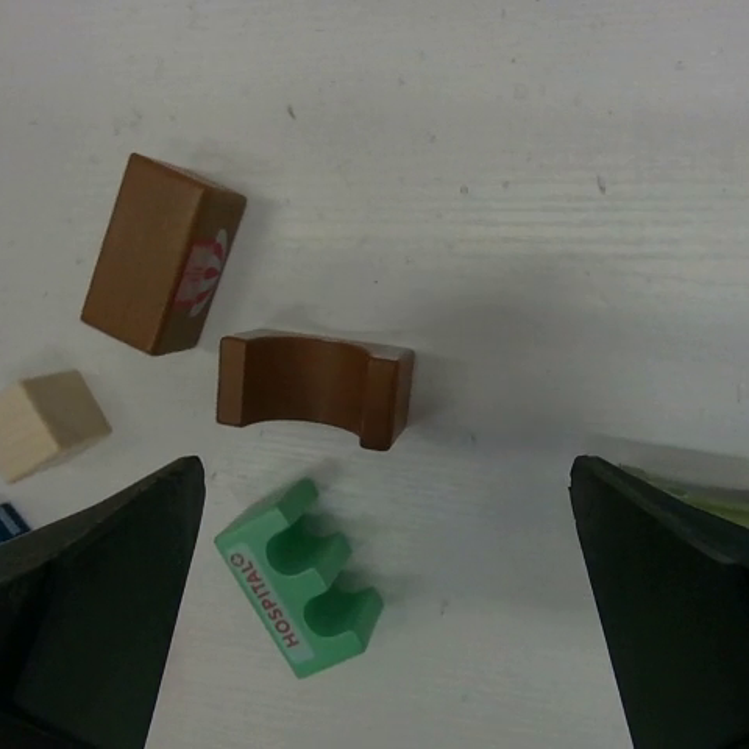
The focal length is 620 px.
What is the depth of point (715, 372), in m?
0.19
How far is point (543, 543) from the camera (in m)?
0.22
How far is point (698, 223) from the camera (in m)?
0.18
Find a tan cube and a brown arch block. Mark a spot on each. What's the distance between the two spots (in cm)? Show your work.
Tan cube: at (38, 423), depth ≈ 21.9 cm
Brown arch block: at (314, 389), depth ≈ 20.7 cm
Gap in the image plane ≈ 10.2 cm
Depth gap = 21.9 - 20.7 = 1.2 cm
Distance = √(gap in the image plane² + depth gap²) = √(10.2² + 1.2²) = 10.3 cm
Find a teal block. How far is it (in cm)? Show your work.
Pixel: (298, 596)
Opposite edges: (254, 609), (350, 554)
Size in the image = √((350 - 254)² + (609 - 554)²) = 111 px
Actual size ≈ 3.8 cm
Distance = focal length · actual size / size in the image = 620 · 3.8 / 111 = 21.2 cm
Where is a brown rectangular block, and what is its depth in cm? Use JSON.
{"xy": [163, 255], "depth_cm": 19.6}
